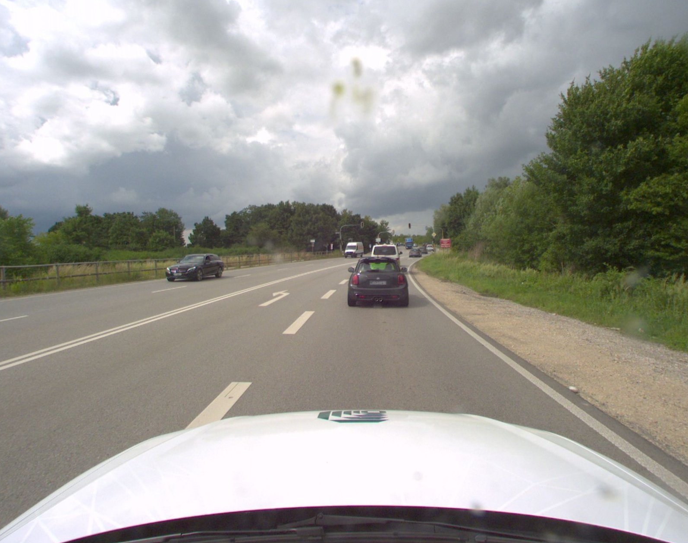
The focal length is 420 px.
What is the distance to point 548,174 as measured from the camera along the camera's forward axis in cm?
1689

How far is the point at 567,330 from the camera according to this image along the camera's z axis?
8.67 metres

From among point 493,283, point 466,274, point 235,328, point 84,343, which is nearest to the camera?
point 84,343

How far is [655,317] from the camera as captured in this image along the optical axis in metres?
9.30

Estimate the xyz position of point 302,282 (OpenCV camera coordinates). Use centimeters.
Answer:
(-206, 54, 2062)

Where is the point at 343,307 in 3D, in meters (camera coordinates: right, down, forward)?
(-0.02, 0.99, 11.79)

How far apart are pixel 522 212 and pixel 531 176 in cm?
1000

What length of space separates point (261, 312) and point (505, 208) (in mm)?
25004

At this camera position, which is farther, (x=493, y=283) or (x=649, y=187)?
(x=493, y=283)

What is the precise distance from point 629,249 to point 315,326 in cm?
1359

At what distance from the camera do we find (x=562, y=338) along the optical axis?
7791 millimetres

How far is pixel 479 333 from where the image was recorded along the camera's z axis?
25.9ft

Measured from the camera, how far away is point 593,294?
41.6ft

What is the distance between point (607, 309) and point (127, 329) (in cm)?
1144

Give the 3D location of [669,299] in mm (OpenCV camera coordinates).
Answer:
(7477, 622, 9596)

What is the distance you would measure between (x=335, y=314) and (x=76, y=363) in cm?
564

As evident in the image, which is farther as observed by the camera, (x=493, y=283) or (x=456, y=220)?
(x=456, y=220)

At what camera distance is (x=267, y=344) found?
277 inches

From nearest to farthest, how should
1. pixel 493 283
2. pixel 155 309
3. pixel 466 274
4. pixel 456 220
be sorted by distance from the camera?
pixel 155 309 → pixel 493 283 → pixel 466 274 → pixel 456 220

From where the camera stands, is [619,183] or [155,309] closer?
[155,309]

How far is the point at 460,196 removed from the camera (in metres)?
68.5

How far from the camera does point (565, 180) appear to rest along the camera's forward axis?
54.6ft

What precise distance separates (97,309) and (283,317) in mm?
5712
